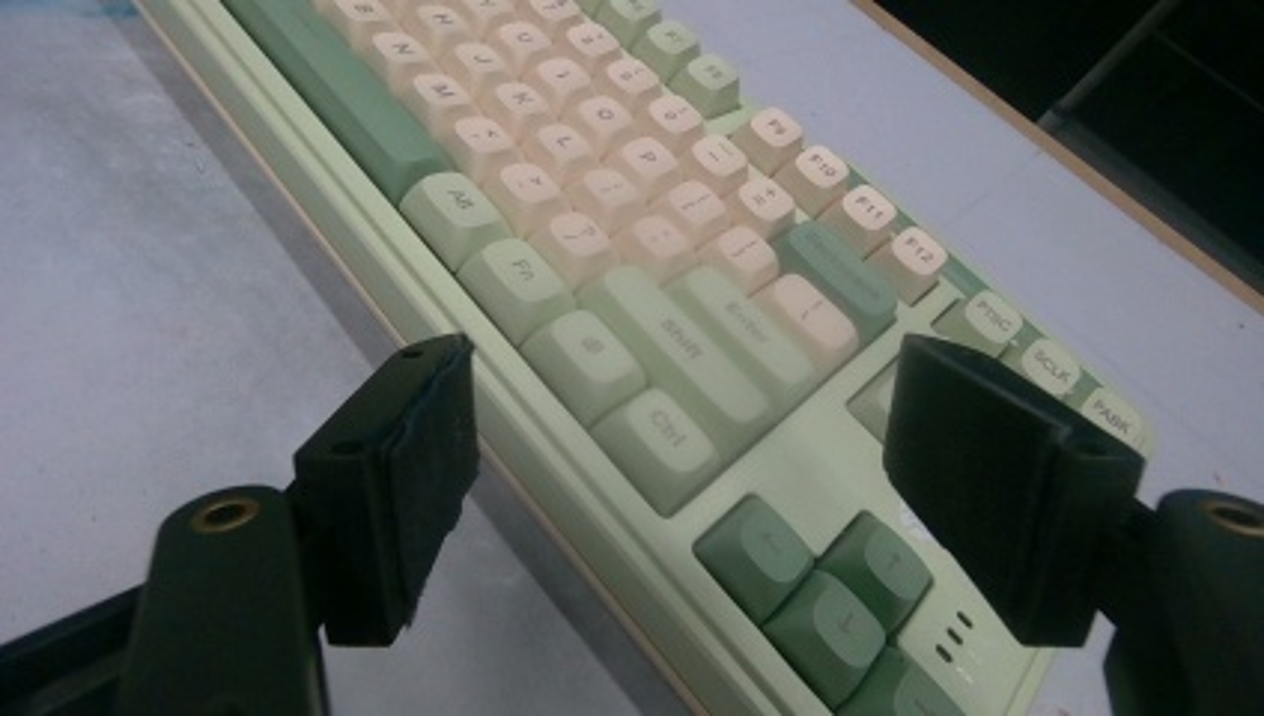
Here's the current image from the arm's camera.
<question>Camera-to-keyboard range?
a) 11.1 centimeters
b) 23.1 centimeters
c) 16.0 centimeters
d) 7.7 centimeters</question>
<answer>c</answer>
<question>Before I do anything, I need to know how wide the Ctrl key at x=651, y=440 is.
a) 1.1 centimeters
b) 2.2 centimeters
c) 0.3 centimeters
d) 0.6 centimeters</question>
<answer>b</answer>
